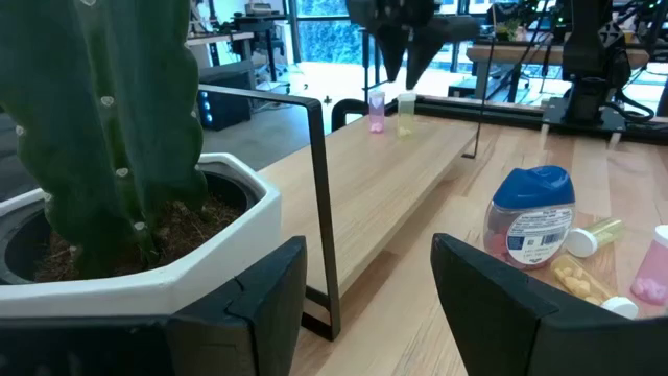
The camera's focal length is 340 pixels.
Q1. Would turning the camera to the left make the pink bottle at pixel x=650, y=282 drift toward the edge of the frame?
A: no
B: yes
A1. B: yes

Q2. If the image is given a quarter turn clockwise, would the pink bottle at pixel x=650, y=282 end up above or below the ribbed cactus?
A: below
B: above
A2. A: below

Q3. Starting at the camera, which would the arm touch after the shorter straight move, the ribbed cactus or the pink bottle at pixel x=650, y=282?
A: the ribbed cactus
B: the pink bottle
A3. A: the ribbed cactus

Q4. Placing a thin print of this photo face down on a lightbox and looking down through the paper, which side would the ribbed cactus appear on: right or left?
A: right
B: left
A4. A: right

Q5. In a y-up frame laid over the photo, is the y component of the offset vector from the pink bottle at pixel x=650, y=282 toward the ribbed cactus positive or negative?
A: positive
B: negative
A5. A: positive

Q6. If someone denied that the ribbed cactus is farther from the camera than the pink bottle at pixel x=650, y=282, would they be right or wrong?
A: wrong
B: right
A6. B: right

